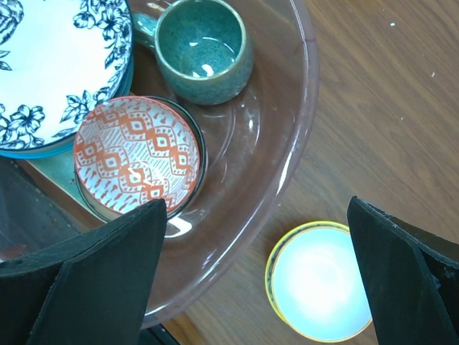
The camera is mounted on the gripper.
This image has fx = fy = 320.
how far ahead of the gripper tips is the blue-floral plate at (64,32) along its axis
I need it in mm. Tell me briefly.
About 242 millimetres along the axis.
what's the forward distance to the dark teal mug at (200,40) from the fingertips along the gripper's pointing direction
I need it in mm. Tell me briefly.
About 289 millimetres.
Where does the dark teal mug at (200,40) sit, left or right, with respect to the gripper? Answer in a sentence.
I'd say left.
Relative to the gripper, is the blue-floral plate at (64,32) on the left?
yes
